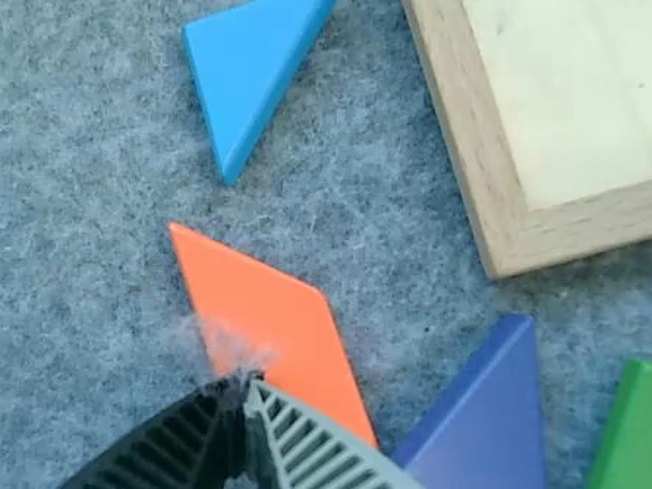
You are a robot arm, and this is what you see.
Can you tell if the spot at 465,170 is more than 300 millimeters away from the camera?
No
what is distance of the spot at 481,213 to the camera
Approximately 128 millimeters
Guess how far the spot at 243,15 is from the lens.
Approximately 137 millimeters
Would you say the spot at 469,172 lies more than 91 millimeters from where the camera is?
Yes
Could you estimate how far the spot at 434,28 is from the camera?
Approximately 133 millimeters
